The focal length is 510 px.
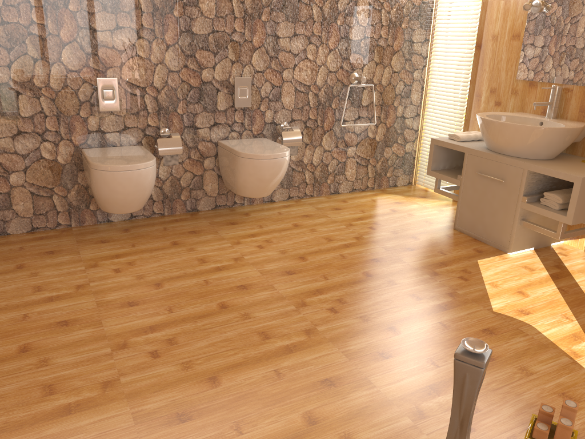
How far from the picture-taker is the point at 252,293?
2.51m

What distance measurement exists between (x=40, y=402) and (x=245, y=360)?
2.39 feet

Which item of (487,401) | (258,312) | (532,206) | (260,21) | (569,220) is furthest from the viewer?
(260,21)

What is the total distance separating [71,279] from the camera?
2.58 metres

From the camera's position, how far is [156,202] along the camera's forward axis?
3.44 m

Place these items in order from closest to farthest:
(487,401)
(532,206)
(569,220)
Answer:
(487,401)
(569,220)
(532,206)

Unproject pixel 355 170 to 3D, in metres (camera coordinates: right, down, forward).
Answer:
(0.51, -0.40, 4.14)

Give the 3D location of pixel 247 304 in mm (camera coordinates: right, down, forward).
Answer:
(-213, 405, 2402)

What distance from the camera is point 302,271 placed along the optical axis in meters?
2.76

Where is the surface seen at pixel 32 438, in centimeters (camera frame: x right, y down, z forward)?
(-81, 68, 157)

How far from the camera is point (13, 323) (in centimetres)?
218

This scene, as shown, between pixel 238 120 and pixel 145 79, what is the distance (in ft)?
2.23

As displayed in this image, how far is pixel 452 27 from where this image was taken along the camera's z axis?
12.8 feet

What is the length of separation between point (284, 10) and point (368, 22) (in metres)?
0.70

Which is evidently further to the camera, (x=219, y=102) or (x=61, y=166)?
(x=219, y=102)

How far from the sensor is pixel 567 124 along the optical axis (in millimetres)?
3009

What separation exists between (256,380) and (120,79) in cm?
211

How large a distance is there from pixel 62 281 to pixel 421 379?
180cm

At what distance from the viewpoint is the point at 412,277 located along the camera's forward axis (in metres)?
2.74

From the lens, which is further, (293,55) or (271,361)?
(293,55)

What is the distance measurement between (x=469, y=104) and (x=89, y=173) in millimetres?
2753

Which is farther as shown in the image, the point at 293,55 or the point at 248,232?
the point at 293,55

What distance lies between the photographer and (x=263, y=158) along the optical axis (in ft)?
10.4
